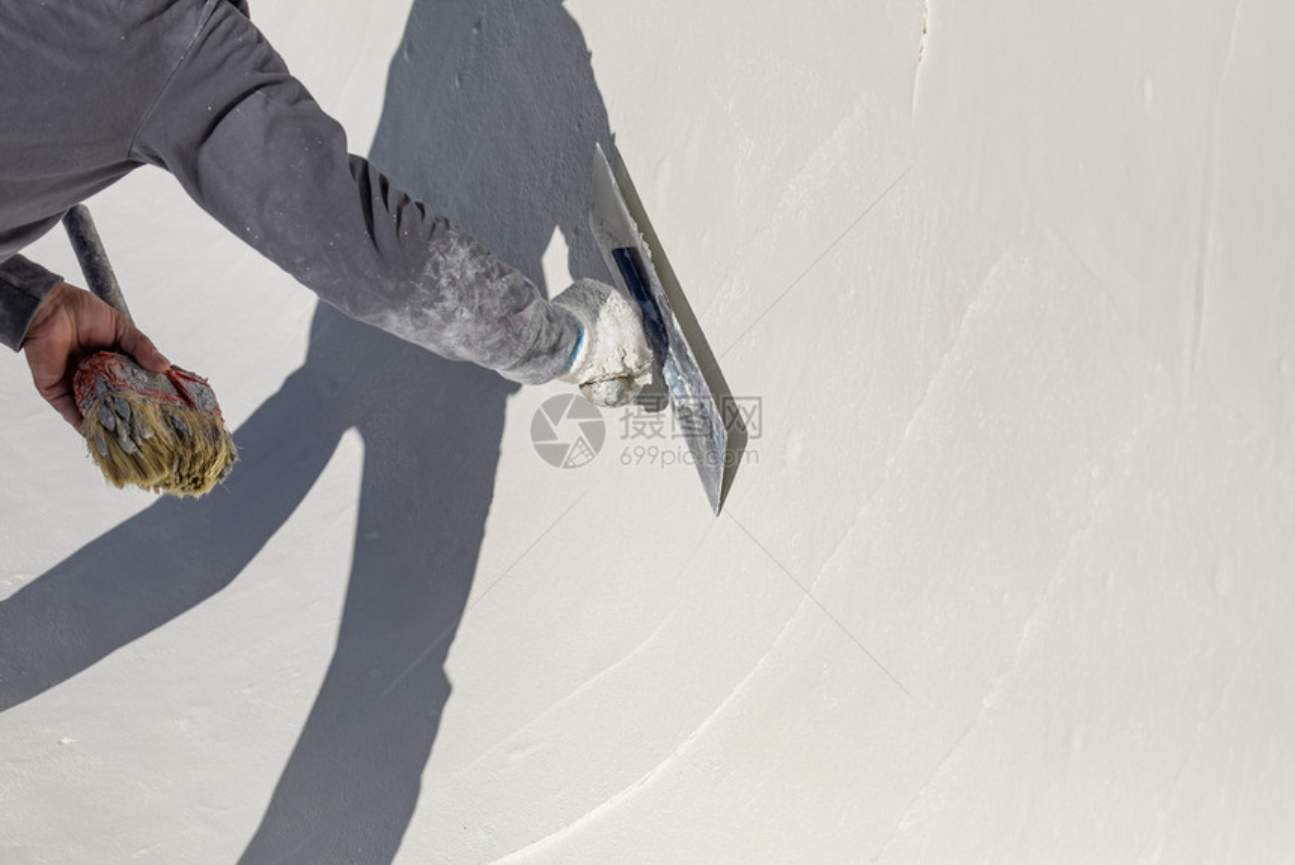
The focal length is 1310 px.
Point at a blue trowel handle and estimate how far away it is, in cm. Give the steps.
Position in the image: (642, 299)
Endpoints: (621, 247), (664, 357)
Apparent size = sqrt((664 - 621)^2 + (357 - 247)^2) = 118 px
True size: about 11.8 cm
Depth = focal length * true size / apparent size = 1310 * 11.8 / 118 = 131.0 cm
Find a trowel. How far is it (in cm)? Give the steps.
Position in the image: (658, 329)
Endpoints: (595, 145), (719, 510)
Apparent size = sqrt((719 - 595)^2 + (510 - 145)^2) = 385 px
True size: about 37.9 cm
Depth = focal length * true size / apparent size = 1310 * 37.9 / 385 = 129.0 cm
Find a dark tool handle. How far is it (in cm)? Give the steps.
Position in the image: (94, 258)
Endpoints: (71, 210), (131, 323)
Apparent size = sqrt((131 - 71)^2 + (323 - 210)^2) = 128 px
True size: about 13.1 cm
Depth = focal length * true size / apparent size = 1310 * 13.1 / 128 = 134.1 cm
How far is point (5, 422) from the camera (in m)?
1.578
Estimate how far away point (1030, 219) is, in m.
1.092
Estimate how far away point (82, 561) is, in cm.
151.6
